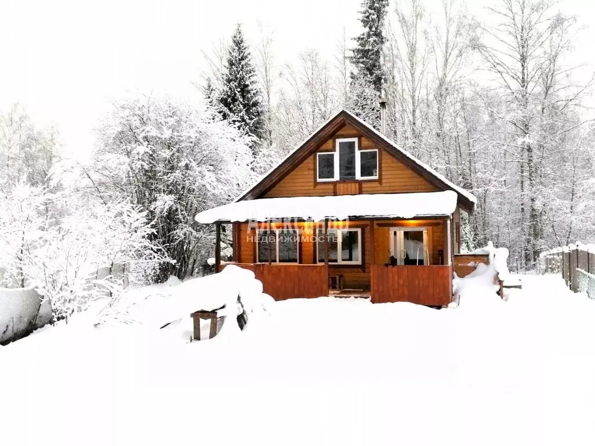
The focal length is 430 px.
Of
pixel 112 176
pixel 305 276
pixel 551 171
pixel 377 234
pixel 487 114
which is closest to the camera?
pixel 305 276

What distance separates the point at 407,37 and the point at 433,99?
418 centimetres

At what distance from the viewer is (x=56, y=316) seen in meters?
9.26

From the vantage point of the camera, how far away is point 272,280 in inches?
480

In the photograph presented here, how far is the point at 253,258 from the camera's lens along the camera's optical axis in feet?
49.3

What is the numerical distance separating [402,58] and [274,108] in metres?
8.85

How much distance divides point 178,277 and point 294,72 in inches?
641

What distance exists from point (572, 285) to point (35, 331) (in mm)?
14958

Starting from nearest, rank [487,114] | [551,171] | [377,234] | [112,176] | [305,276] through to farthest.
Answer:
[305,276] < [377,234] < [112,176] < [551,171] < [487,114]

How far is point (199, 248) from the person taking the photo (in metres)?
19.8

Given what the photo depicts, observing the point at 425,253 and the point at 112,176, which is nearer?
the point at 425,253

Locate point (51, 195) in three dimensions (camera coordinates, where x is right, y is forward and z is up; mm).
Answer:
(-7817, 13562, 858)

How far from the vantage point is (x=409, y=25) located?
26.2 metres

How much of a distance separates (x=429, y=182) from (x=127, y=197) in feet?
38.0

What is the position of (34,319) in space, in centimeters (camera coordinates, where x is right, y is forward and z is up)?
(-637, 1034, -233)

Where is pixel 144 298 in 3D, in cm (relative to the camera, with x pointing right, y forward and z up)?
(-371, 1038, -183)

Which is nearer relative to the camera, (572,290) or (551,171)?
(572,290)

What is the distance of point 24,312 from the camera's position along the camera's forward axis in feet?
32.8

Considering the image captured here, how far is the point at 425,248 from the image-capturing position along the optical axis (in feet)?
45.7

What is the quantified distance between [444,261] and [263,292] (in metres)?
5.04

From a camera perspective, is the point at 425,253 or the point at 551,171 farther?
the point at 551,171

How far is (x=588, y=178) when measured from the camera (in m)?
20.9

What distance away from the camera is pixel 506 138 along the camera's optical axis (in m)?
23.8
